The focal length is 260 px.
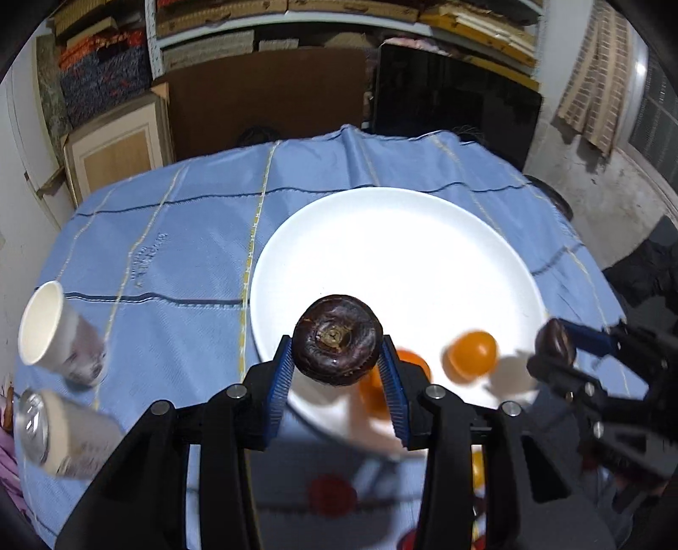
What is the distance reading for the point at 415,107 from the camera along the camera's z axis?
89.3 centimetres

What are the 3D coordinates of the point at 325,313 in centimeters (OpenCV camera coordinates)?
(-0.4, 1.5, 11.6)

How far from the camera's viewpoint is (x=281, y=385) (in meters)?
0.091

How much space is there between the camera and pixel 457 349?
0.528 ft

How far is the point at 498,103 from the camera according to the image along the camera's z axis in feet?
2.828

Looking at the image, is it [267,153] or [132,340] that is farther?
[267,153]

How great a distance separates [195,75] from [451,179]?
1035 mm

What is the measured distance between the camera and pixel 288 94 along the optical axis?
848 mm

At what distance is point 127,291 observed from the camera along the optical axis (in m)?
0.211

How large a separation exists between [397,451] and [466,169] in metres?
0.422

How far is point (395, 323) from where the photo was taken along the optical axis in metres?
0.206

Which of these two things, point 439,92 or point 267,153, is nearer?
point 267,153

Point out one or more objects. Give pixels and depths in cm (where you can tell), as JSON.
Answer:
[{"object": "blue tablecloth", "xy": [170, 254], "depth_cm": 24.5}, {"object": "white plate", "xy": [394, 250], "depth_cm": 25.3}, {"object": "drink can", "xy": [55, 432]}, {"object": "dark purple fruit", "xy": [338, 345], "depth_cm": 10.7}, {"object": "white paper cup", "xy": [55, 334]}]

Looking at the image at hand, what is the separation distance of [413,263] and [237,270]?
6.70 inches

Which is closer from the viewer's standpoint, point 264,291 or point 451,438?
point 451,438

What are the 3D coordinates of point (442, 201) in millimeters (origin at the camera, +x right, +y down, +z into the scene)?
(119, -86, 262)

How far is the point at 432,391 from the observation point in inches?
2.96

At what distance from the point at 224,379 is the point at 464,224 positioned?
27.5cm
